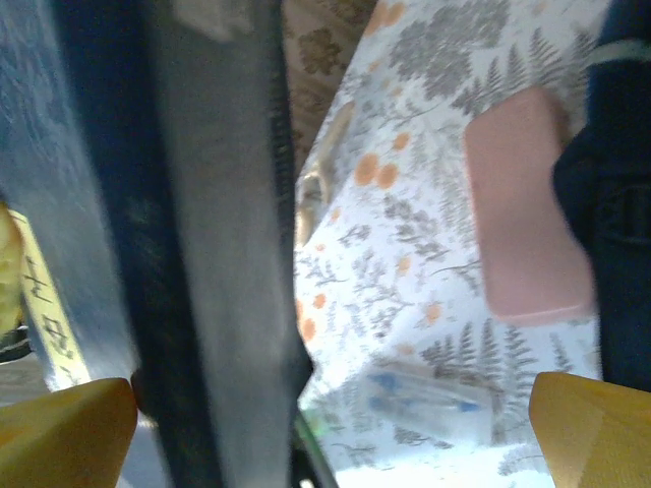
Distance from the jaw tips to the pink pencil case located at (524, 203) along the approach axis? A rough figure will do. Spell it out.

One hundred seventy-seven millimetres

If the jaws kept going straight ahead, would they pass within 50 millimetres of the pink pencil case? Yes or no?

No

